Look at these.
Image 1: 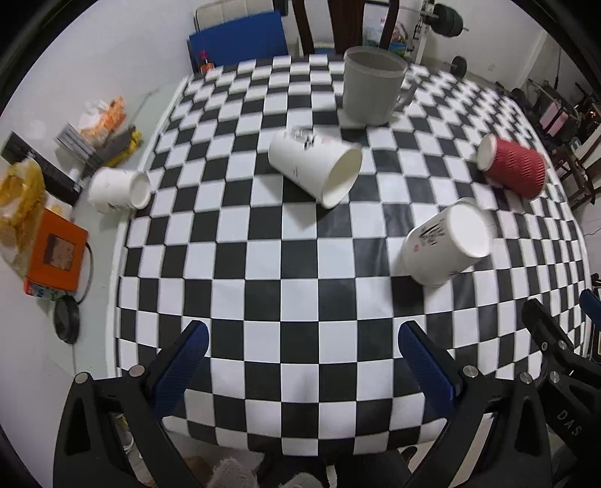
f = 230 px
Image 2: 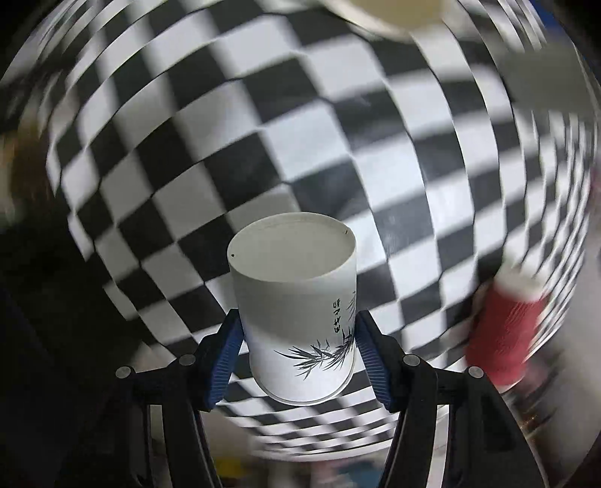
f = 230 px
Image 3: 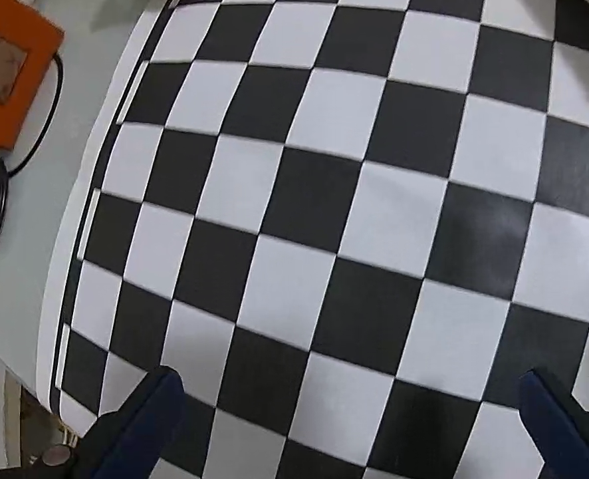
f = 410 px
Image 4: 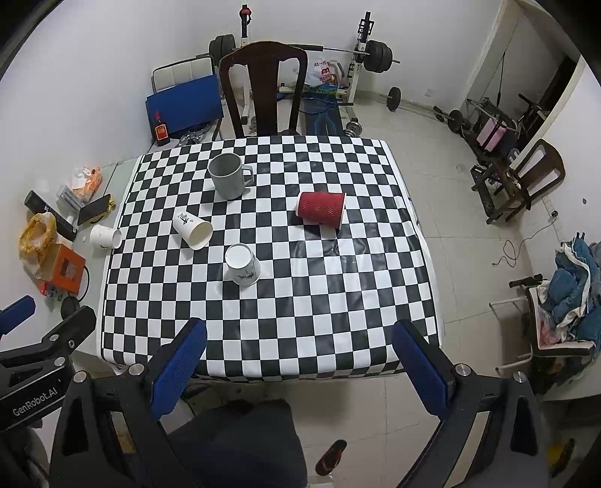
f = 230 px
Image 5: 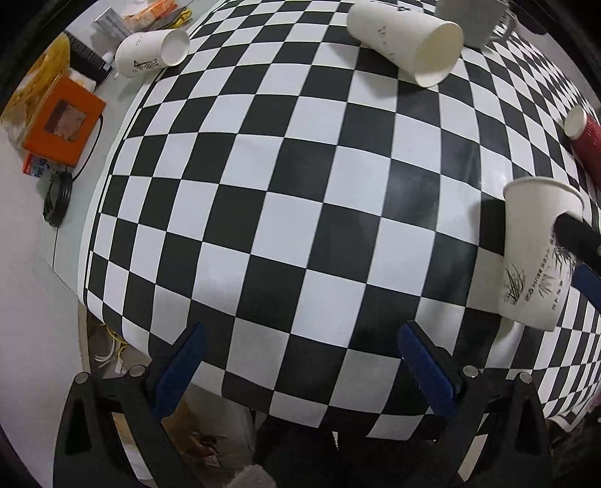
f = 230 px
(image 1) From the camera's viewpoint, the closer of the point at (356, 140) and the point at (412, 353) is the point at (412, 353).
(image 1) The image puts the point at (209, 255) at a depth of 24.3 centimeters.
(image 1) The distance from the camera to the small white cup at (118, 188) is 22.5 centimeters.
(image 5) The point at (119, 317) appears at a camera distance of 19.8 centimeters.
